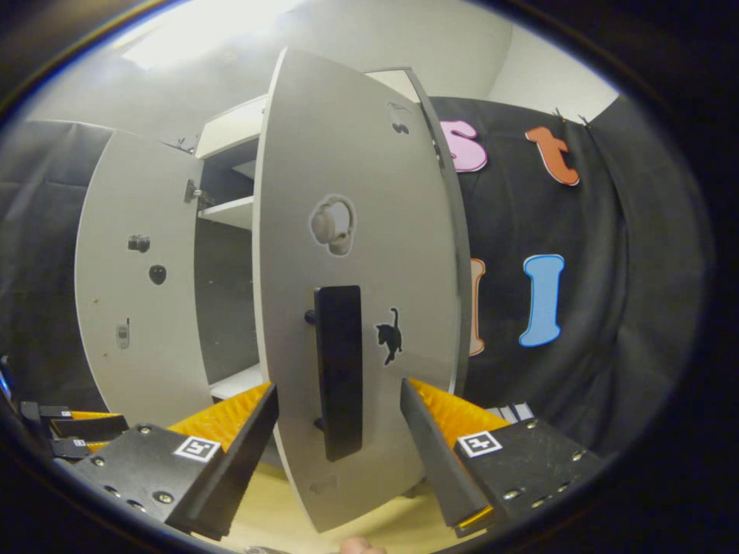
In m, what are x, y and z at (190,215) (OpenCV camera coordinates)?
(-0.348, -0.144, 0.380)

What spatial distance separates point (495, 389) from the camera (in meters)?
0.54

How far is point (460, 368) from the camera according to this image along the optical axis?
27.1 cm

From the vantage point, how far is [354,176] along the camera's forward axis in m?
0.19

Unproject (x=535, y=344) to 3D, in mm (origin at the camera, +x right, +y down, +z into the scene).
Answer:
(435, 189, 512)

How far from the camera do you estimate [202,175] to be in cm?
40.0

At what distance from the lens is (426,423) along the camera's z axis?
9.5 centimetres

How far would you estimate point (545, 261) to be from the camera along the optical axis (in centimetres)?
50.9

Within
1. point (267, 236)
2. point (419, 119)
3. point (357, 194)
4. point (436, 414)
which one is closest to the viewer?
point (436, 414)

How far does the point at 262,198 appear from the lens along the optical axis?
0.14m

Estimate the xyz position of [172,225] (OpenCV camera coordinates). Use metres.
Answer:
(-0.358, -0.112, 0.338)

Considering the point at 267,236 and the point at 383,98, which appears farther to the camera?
the point at 383,98

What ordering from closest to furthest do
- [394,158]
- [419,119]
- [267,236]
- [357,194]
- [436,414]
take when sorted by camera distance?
1. [436,414]
2. [267,236]
3. [357,194]
4. [394,158]
5. [419,119]

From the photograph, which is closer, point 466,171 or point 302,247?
point 302,247

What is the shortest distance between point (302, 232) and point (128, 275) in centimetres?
34.0

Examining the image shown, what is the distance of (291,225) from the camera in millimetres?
155

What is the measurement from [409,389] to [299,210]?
15.0cm

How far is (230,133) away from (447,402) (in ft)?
1.90

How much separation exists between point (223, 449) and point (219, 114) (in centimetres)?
66.5

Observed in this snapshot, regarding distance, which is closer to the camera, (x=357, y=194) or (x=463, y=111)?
(x=357, y=194)

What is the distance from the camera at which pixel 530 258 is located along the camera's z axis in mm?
523

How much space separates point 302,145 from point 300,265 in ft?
0.35
